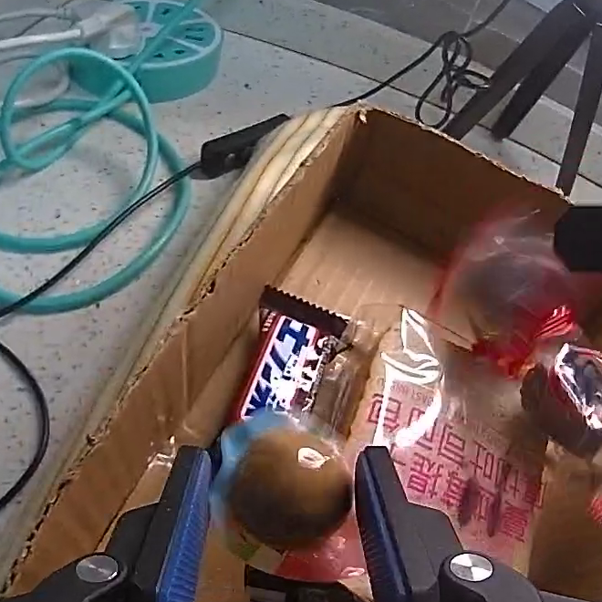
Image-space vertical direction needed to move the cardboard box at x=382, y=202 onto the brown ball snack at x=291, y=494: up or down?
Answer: Down.
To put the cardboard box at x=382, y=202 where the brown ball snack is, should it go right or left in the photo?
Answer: Left.
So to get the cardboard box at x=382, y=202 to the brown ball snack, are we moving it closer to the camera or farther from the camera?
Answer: Closer.
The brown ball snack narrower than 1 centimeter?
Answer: Nope.
